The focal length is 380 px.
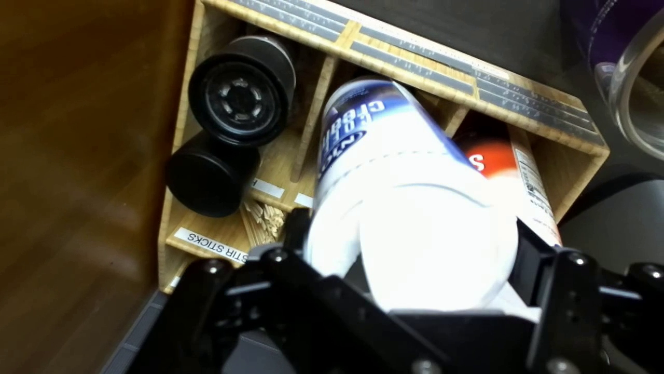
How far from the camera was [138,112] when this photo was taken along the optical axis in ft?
0.83

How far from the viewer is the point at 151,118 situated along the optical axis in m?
0.28

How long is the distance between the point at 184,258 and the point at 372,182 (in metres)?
0.34

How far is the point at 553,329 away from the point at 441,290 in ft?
0.20

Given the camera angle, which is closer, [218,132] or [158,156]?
[218,132]

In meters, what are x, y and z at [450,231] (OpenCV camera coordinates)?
(0.043, 0.016, 0.139)

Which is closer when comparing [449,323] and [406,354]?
[406,354]

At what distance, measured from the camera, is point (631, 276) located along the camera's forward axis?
118 millimetres

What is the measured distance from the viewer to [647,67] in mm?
216

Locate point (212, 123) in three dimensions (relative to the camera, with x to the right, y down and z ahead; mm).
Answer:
(-74, -39, 235)

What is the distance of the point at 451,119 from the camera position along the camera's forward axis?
0.896ft

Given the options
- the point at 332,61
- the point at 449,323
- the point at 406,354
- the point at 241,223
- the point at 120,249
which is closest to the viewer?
the point at 406,354

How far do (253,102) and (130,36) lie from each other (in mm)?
77

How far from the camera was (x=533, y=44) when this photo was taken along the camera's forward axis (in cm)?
30.6

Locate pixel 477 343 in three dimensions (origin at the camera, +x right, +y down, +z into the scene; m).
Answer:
(0.033, 0.036, 0.087)

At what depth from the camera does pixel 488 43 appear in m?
0.32

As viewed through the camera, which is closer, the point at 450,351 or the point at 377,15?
the point at 450,351

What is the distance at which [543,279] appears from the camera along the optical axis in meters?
0.13

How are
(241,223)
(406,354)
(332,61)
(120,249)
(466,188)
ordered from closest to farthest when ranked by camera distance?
(406,354) → (466,188) → (332,61) → (120,249) → (241,223)

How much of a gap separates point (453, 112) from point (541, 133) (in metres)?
0.06

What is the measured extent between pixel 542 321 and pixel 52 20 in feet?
0.68

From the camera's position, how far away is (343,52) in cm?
25.8

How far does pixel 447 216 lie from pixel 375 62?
0.15 meters
